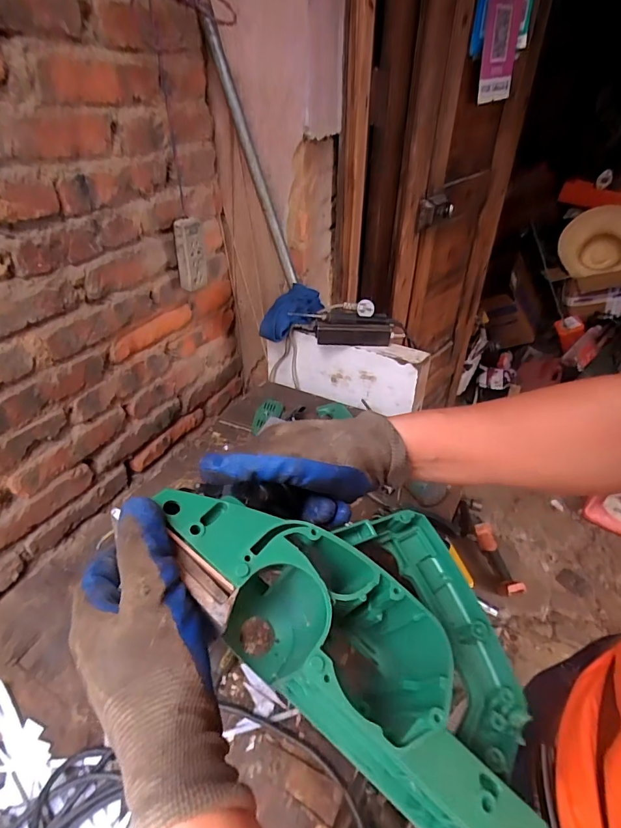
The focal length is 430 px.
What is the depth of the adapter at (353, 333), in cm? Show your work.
Endpoints: (315, 333), (391, 334)
True span ≈ 14.9 cm
Span in pixels = √((391 - 315)² + (334 - 333)²) = 76 px
Depth = focal length · true span / span in pixels = 430 · 14.9 / 76 = 84.3 cm
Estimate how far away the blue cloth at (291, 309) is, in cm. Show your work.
Endpoints: (261, 337), (316, 290)
True span ≈ 15.5 cm
Span in pixels = √((316 - 261)² + (337 - 290)²) = 72 px
Depth = focal length · true span / span in pixels = 430 · 15.5 / 72 = 92.6 cm
